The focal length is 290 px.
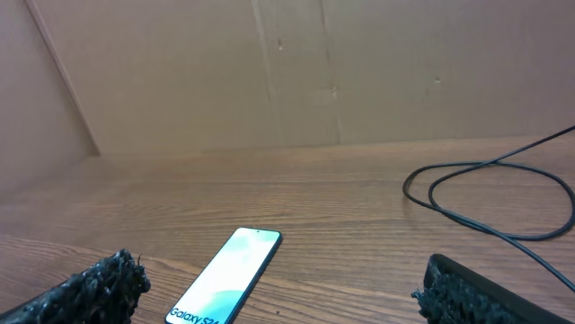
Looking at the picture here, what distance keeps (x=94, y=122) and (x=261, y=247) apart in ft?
2.562

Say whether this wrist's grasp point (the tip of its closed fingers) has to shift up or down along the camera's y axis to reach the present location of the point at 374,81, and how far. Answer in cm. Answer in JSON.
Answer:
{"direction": "up", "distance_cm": 18.8}

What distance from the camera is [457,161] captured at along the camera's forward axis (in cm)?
48.5

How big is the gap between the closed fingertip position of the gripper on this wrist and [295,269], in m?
0.272

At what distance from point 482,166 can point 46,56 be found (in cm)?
110.9

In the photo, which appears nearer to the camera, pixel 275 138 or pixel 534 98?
pixel 534 98

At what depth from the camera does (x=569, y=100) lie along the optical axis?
474mm

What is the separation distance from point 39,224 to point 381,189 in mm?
714

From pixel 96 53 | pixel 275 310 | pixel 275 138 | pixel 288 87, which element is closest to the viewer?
pixel 275 310

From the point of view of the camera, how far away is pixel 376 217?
40.1cm

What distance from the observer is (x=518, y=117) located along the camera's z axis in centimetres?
50.8

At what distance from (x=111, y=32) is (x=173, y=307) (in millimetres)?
692

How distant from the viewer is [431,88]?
53.4 cm

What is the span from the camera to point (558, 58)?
45.4cm

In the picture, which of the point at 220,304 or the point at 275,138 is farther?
the point at 275,138

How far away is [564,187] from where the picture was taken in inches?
14.65

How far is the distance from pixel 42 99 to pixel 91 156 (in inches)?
8.68

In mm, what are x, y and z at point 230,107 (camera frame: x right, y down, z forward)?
(-131, -128, 700)

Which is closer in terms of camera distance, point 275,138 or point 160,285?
point 160,285

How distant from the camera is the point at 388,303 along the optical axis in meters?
0.283

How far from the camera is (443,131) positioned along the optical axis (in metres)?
0.562

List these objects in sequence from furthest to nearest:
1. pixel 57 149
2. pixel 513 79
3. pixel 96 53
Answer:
pixel 57 149 → pixel 96 53 → pixel 513 79

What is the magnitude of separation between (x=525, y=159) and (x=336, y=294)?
376 mm

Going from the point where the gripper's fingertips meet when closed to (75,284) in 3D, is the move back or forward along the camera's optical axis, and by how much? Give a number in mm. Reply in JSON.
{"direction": "back", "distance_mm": 27}

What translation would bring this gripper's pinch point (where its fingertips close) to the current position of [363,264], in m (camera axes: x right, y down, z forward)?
(0.090, 0.083, 0.239)

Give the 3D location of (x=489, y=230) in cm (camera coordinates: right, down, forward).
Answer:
(23.6, 8.1, 33.4)

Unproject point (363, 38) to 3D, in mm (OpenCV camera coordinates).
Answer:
(145, -226, 535)
